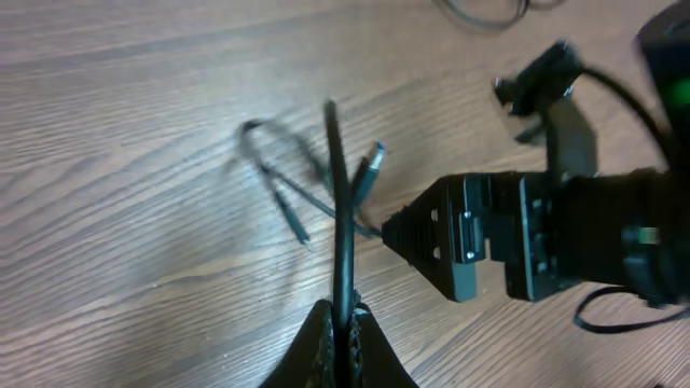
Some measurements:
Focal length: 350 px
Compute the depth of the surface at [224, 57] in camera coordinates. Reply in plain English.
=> 34.2 cm.
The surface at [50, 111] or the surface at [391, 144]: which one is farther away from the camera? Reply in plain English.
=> That would be the surface at [391, 144].
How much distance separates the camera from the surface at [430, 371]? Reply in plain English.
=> Looks like 37.4 cm.
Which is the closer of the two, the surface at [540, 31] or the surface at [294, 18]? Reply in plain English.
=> the surface at [294, 18]
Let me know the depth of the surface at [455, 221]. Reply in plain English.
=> Roughly 17.8 cm from the viewpoint.
